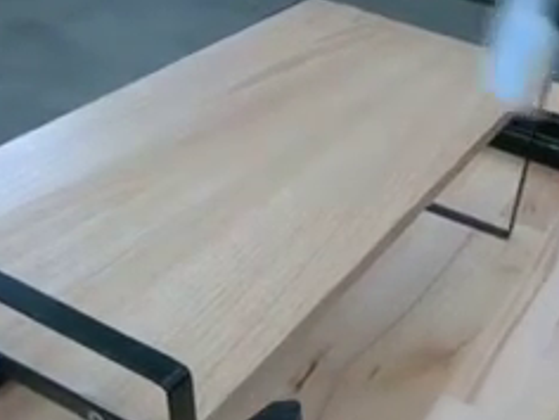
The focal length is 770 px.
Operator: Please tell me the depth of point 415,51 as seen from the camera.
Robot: 54.9 centimetres.
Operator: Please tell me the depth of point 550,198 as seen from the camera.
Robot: 66.9 centimetres.
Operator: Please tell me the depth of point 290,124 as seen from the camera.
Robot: 45.0 centimetres.
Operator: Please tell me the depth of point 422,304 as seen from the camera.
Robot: 54.7 centimetres.
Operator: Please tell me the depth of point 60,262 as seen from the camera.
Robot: 33.9 centimetres.
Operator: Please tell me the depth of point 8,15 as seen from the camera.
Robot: 332.1 centimetres.
